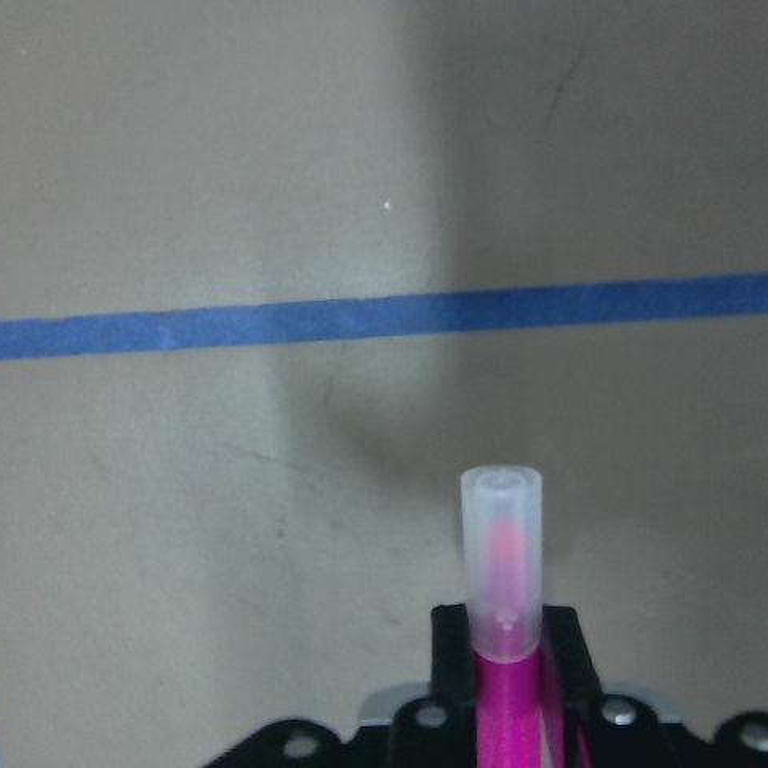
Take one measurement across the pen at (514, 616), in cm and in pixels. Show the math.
Physical size: about 1.4 cm
Opposite edges: (469, 616), (540, 616)
Apparent size = 540 - 469 = 71 px
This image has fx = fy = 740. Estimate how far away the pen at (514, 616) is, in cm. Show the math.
Distance from the camera = focal length * physical size / apparent size = 740 * 1.4 / 71 = 14.6 cm
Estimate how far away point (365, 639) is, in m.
0.21
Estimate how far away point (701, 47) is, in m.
0.18
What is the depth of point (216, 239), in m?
0.19
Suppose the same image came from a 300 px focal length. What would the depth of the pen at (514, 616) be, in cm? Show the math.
Distance from the camera = focal length * physical size / apparent size = 300 * 1.4 / 71 = 5.9 cm
